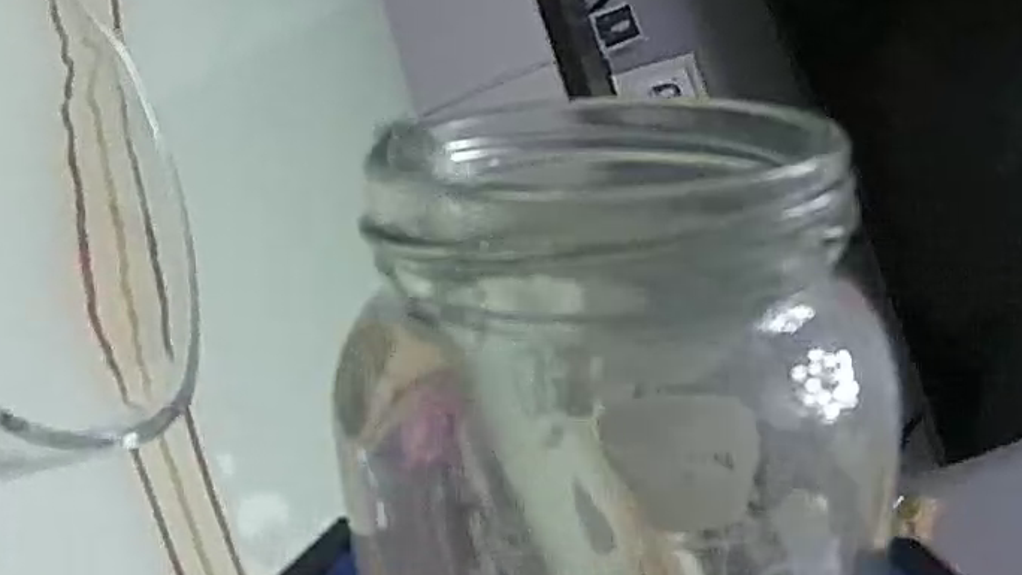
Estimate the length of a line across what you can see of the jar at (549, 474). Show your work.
Physical size ≈ 5.3 cm
Edge pixels: (344, 474), (895, 474)
Apparent size = 895 - 344 = 551 px
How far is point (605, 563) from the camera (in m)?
0.097
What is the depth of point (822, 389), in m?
0.098
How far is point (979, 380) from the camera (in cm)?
179.2
